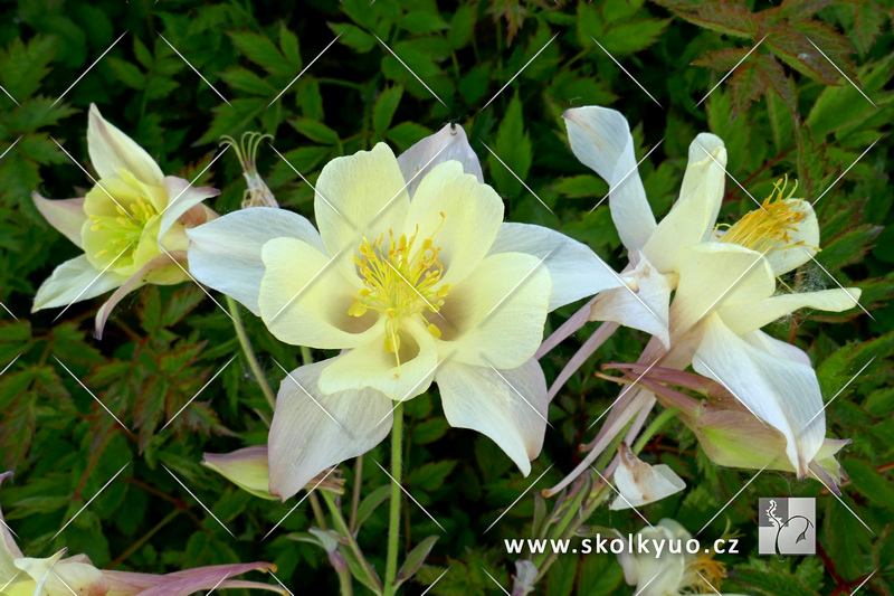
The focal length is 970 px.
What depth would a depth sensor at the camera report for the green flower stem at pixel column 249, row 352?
180 millimetres

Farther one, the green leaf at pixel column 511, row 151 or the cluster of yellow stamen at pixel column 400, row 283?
the green leaf

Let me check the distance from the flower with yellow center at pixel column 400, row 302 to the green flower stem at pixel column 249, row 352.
34 millimetres

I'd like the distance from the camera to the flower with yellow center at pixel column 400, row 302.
165 millimetres

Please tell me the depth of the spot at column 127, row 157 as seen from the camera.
189 millimetres

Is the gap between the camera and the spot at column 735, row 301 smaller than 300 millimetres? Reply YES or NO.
YES

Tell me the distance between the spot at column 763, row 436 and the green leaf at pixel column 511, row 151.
81 millimetres

